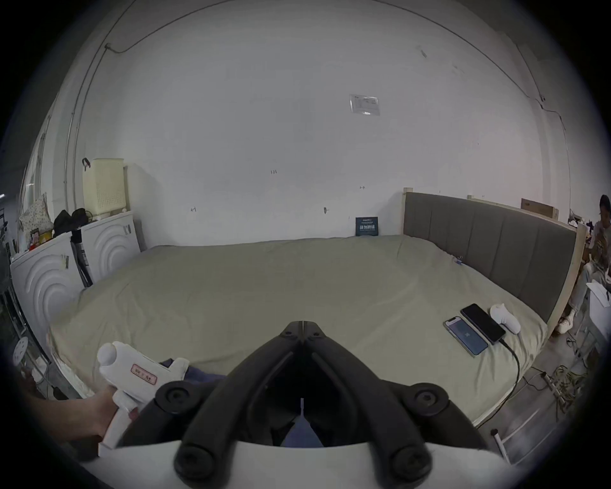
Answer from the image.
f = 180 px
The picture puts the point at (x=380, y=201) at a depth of 1.22 m.
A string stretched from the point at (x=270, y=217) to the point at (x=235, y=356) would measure 0.99 m.
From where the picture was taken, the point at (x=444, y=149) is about 1.09 m away.
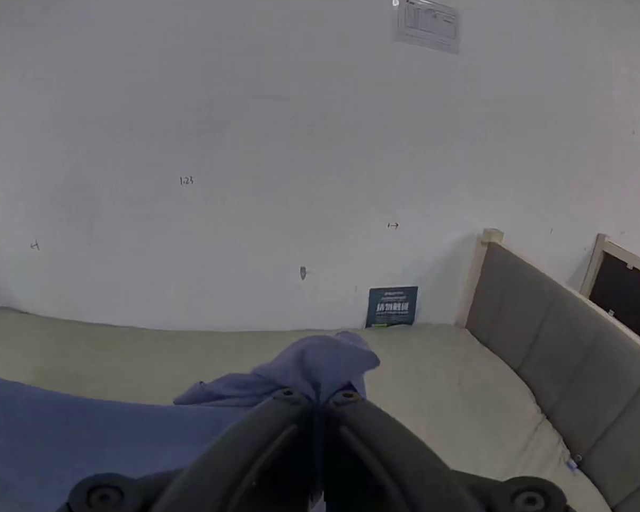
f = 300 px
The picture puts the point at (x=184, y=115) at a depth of 0.70 m.
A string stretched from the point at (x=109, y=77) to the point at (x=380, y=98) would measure 0.78 m.
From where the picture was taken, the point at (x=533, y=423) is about 0.52 m away.
